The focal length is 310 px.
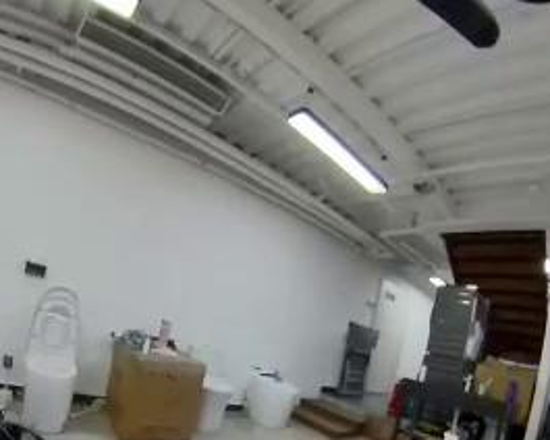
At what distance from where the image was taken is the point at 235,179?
11.278 ft

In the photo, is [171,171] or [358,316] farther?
[358,316]

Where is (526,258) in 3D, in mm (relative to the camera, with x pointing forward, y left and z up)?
(3114, -3031, -276)

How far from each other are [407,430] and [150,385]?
2344mm

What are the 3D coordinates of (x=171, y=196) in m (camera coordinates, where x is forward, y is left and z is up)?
(3.065, 0.985, 0.250)

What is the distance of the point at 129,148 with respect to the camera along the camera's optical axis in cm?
290.3

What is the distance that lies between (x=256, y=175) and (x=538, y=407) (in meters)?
3.57

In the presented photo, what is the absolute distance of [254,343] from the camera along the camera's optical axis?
130.89 inches

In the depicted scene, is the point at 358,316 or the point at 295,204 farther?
the point at 358,316

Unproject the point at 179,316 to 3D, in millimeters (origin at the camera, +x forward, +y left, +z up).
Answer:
(2900, 944, -890)

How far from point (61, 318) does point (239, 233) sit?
1.91 metres

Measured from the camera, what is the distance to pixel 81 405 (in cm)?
214.7

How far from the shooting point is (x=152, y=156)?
301.6 centimetres

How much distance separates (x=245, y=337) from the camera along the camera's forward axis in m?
3.27

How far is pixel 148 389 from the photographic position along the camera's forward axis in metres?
1.89

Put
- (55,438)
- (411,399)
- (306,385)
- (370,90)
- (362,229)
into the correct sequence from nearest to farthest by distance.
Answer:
(55,438) < (370,90) < (411,399) < (306,385) < (362,229)

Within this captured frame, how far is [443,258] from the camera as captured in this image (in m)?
4.58

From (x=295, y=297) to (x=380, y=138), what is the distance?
85.15 inches

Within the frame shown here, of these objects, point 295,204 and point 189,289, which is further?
point 295,204

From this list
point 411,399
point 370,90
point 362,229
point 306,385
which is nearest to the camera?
point 370,90

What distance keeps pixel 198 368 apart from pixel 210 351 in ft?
2.17

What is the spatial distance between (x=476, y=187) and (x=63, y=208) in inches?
149.95

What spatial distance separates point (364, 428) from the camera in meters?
2.86
